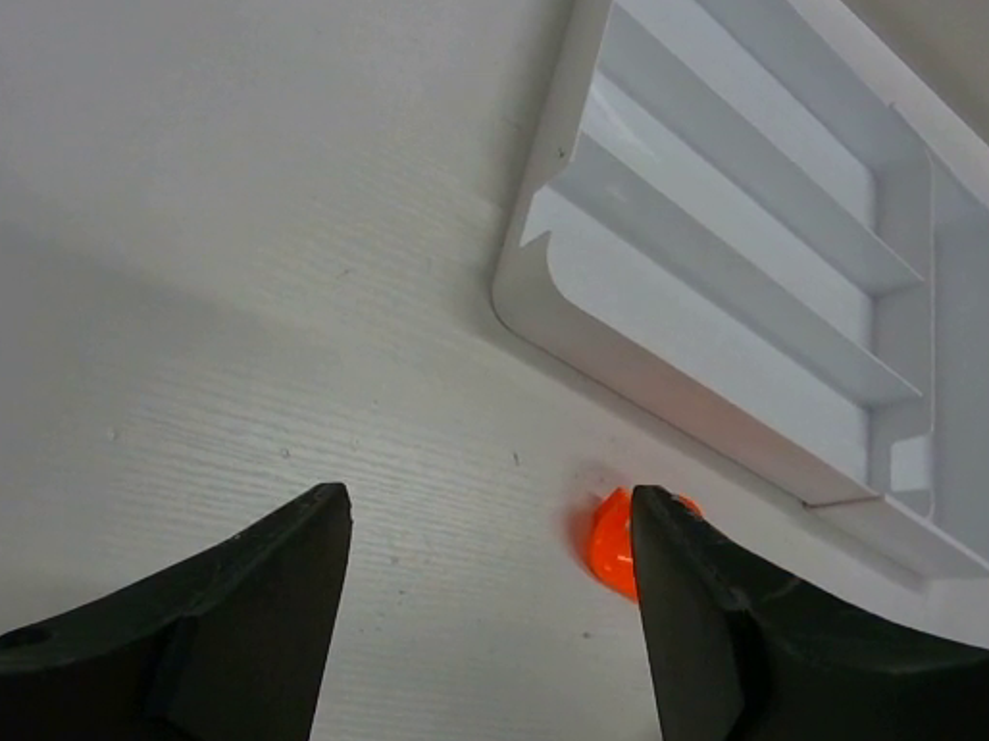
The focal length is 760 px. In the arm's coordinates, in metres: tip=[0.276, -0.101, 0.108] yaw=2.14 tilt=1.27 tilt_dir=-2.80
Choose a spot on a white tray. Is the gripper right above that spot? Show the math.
White tray: pixel (784, 204)
Where the gripper would land: (311, 557)
Offset right in the image ≈ 0.247 m
Offset up in the image ≈ 0.209 m
Image right, in the arm's axes = (cos(yaw), sin(yaw)) = (cos(2.14), sin(2.14)) = (-0.539, 0.842)
Image up, in the arm's axes = (-sin(yaw), cos(yaw)) = (-0.842, -0.539)
Move = offset right * image right + offset up * image up = 0.247 * (-0.539, 0.842) + 0.209 * (-0.842, -0.539) = (-0.309, 0.095) m
Goal = tip + move = (0.276, -0.101) + (-0.309, 0.095) = (-0.033, -0.006) m
Length of the move = sqrt((-0.309)^2 + 0.095^2) = 0.323 m
Lined up (within 0.02 m)? 0.323 >= 0.02, so no
